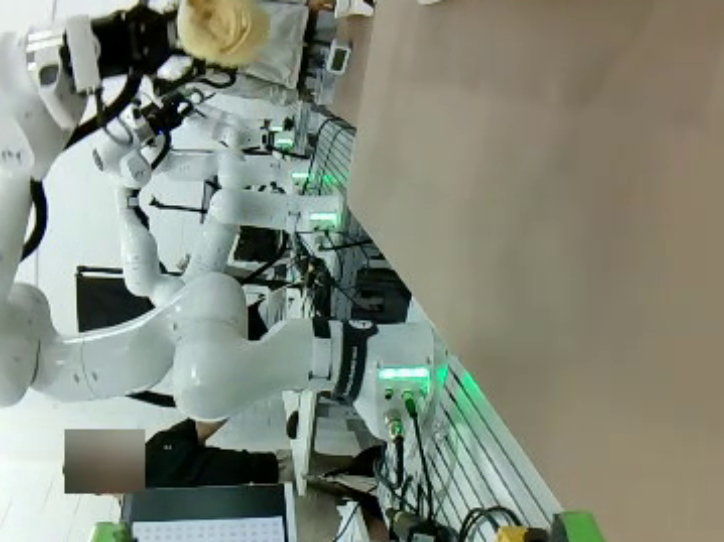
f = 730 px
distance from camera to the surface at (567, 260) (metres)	0.45
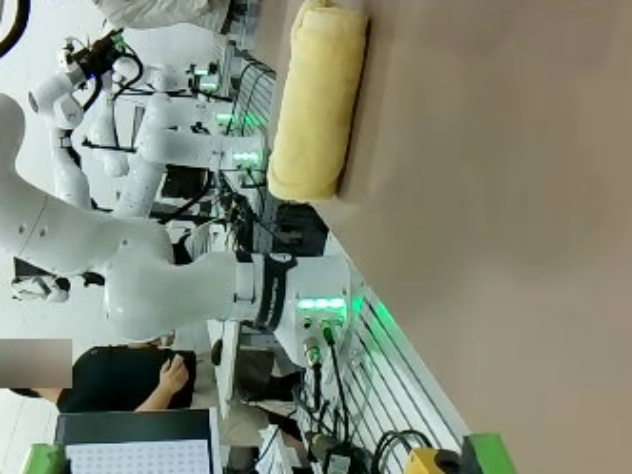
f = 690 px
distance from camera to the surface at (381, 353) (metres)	0.96
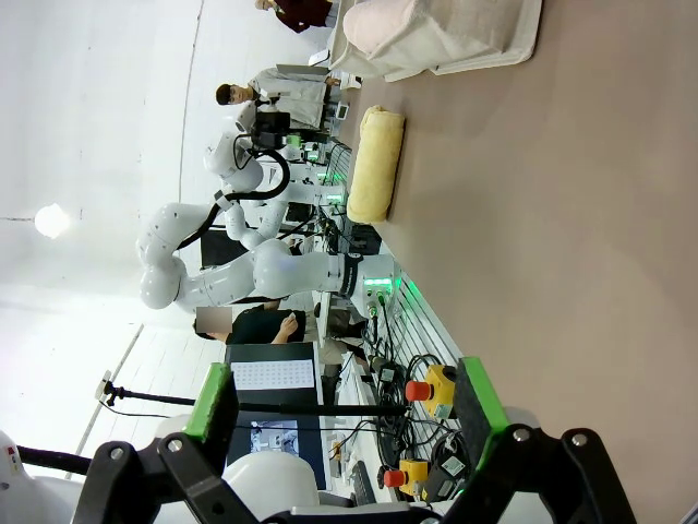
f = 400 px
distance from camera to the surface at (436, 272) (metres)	0.52
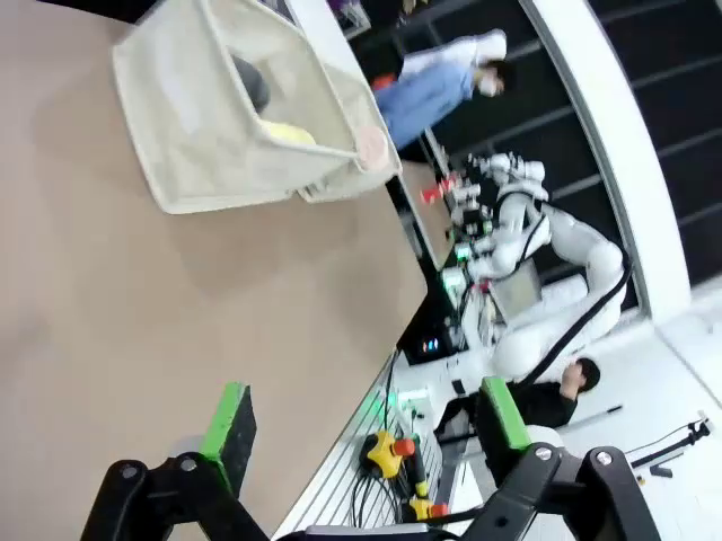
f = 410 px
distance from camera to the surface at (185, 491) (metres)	0.08
